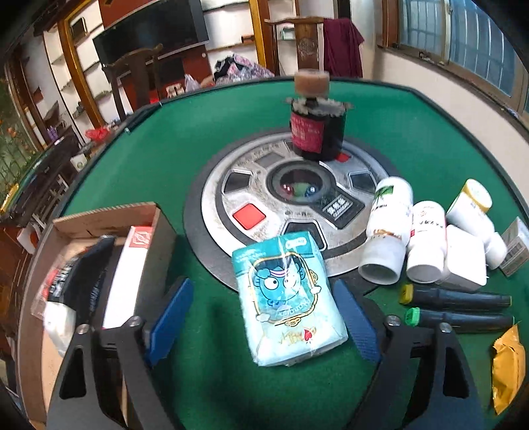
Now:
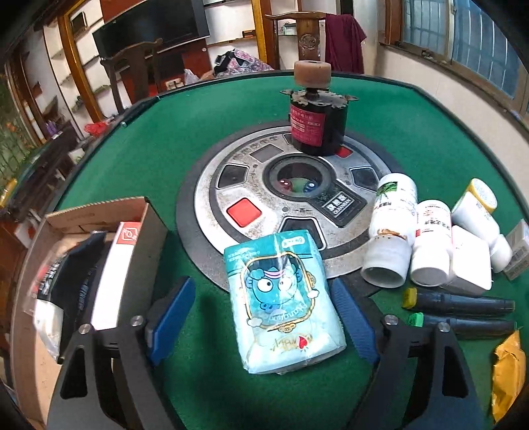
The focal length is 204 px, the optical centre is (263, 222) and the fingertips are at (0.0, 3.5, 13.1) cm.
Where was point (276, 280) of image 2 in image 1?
[282, 279]
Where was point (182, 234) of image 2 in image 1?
[190, 237]
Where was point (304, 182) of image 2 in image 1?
[305, 187]
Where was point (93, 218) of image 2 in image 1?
[101, 223]
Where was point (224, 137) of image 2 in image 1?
[227, 144]
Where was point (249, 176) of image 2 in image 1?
[253, 182]
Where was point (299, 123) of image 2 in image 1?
[300, 131]
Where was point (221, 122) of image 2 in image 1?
[223, 129]
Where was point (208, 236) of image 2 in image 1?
[216, 239]
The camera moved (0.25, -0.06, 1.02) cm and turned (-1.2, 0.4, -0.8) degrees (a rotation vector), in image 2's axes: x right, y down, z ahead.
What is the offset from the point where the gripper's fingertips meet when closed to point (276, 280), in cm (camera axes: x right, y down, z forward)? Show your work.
In image 1: (282, 279)
Lens distortion: small
With the camera's turn undone = (282, 279) rotated by (1.2, -0.4, 0.8) degrees = (280, 275)
Parallax in y = 275 - 280 = -5 px, too small to triangulate
Estimated depth: about 10.6 cm
Right of the camera = (x - centre x) * depth / focal length = (276 - 263) * 10.6 / 204 = 0.7 cm
Down from the camera = (y - centre y) * depth / focal length = (280 - 222) * 10.6 / 204 = 3.0 cm
Offset = (right, down, depth) - fingertips = (0.7, 3.0, 10.6) - (0.0, 3.5, 13.1) = (0.7, -0.5, -2.5) cm
Is that point where the fingertips would close? maybe
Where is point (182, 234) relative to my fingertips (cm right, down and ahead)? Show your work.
In image 1: (190, 237)
Lens distortion: small
With the camera's turn undone = (190, 237) rotated by (1.2, -0.4, 0.8) degrees = (188, 232)
Parallax in x = 188 - 182 = 6 px, too small to triangulate
Estimated depth: about 15.5 cm
Right of the camera: about -6.6 cm
Down from the camera: about 0.9 cm
Offset = (right, down, depth) - fingertips = (-6.6, 0.9, 15.5) - (0.0, 3.5, 13.1) = (-6.6, -2.6, 2.4) cm
Is that point where the fingertips would close? no
